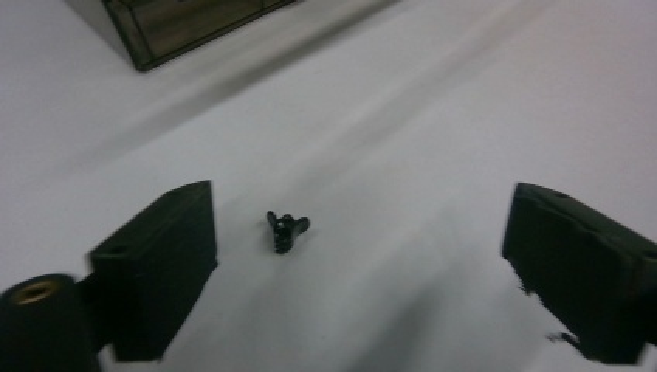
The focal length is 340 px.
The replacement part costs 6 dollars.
Let me know the depth of point (306,270).
12.4 centimetres

What's the length of the vector from the tiny black screw @ (285,228) to point (306,270)?
1.7 centimetres

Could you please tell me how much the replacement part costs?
6 dollars

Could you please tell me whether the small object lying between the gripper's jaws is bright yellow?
The small object between the jaws is actually black, not bright yellow.

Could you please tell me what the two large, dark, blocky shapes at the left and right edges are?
The gripper's jaws

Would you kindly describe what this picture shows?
A gripper's two dark jaws are open above a pale surface with a small dark object lying between them, and the corner of a dark-edged box-like object is visible at the top.

